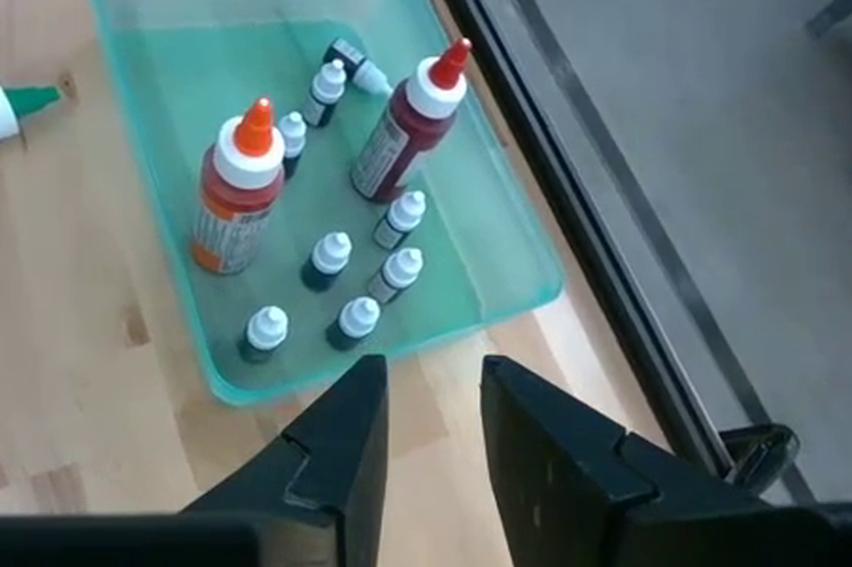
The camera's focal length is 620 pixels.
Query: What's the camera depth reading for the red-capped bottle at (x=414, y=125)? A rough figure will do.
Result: about 31 centimetres
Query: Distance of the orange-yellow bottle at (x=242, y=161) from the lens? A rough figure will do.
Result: about 24 centimetres
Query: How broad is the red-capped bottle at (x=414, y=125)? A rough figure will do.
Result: about 3 centimetres
